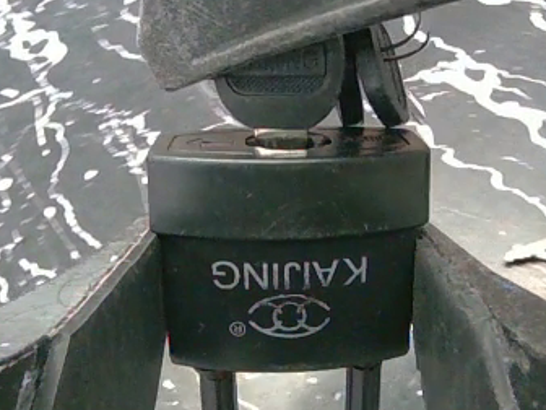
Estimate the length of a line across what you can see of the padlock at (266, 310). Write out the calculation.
Real size ≈ 5.0 cm
Edges: (166, 313), (409, 308)
Size in pixels = √((409 − 166)² + (313 − 308)²) = 243 px
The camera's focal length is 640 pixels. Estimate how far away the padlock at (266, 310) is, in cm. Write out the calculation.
Distance = focal length × real size ÷ size in pixels = 640 × 5.0 ÷ 243 = 13.2 cm
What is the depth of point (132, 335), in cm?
10.8
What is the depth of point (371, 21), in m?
0.09
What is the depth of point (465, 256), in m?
0.12
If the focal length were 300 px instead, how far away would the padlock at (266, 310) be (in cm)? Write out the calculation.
Distance = focal length × real size ÷ size in pixels = 300 × 5.0 ÷ 243 = 6.2 cm
